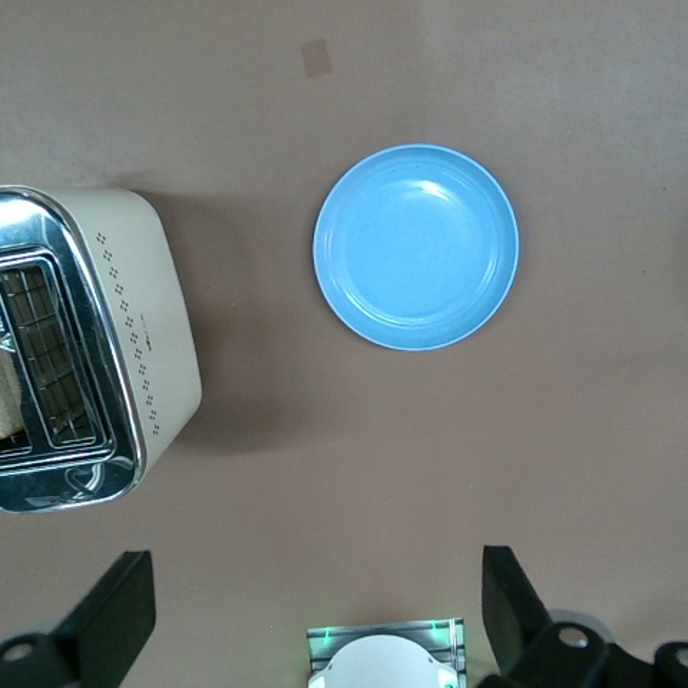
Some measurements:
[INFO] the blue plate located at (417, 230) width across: 20 cm
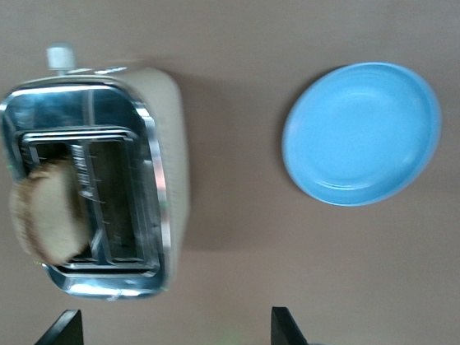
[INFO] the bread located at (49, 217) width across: 7 cm
